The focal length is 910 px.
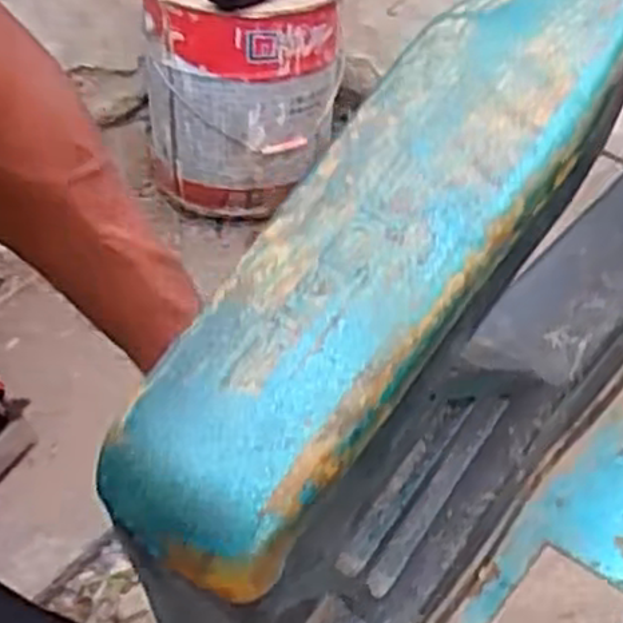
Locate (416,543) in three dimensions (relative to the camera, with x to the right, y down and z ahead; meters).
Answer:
(0.033, 0.072, 0.292)

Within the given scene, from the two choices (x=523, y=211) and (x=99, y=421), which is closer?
(x=523, y=211)

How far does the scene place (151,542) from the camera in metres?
0.201

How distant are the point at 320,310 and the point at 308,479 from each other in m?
0.036

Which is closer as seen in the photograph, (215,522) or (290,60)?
(215,522)

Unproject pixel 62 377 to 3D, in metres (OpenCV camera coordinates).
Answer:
(-0.315, 0.081, 1.254)

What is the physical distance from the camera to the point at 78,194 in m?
0.470

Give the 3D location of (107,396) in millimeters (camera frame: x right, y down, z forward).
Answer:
(-249, 102, 1212)

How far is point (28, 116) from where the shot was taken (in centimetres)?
45.3

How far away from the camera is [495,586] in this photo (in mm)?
327

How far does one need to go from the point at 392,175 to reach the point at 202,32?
1092mm

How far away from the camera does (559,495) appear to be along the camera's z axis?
1.149 ft

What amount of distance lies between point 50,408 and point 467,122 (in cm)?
107.4

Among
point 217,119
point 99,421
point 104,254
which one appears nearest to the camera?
point 104,254

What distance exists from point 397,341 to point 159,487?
5.7 cm

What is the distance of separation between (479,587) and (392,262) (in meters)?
0.168

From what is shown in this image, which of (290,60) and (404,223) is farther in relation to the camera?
(290,60)

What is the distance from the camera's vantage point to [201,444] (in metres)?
0.199

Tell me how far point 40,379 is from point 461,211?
1122 millimetres

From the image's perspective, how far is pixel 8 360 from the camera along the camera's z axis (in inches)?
50.14

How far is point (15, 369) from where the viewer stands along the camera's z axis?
127.0 cm

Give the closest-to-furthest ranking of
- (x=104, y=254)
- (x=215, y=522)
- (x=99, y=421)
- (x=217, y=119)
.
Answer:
1. (x=215, y=522)
2. (x=104, y=254)
3. (x=99, y=421)
4. (x=217, y=119)

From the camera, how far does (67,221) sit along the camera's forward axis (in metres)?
0.472
